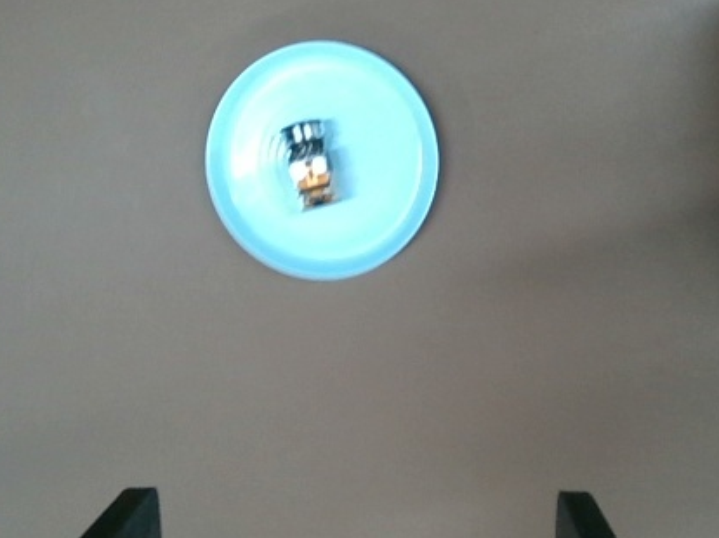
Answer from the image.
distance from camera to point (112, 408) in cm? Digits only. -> 61.3
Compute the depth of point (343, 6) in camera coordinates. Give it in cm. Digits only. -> 53.1
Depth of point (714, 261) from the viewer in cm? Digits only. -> 54.0
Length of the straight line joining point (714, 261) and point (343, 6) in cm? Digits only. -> 36.7
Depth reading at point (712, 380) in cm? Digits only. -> 55.9
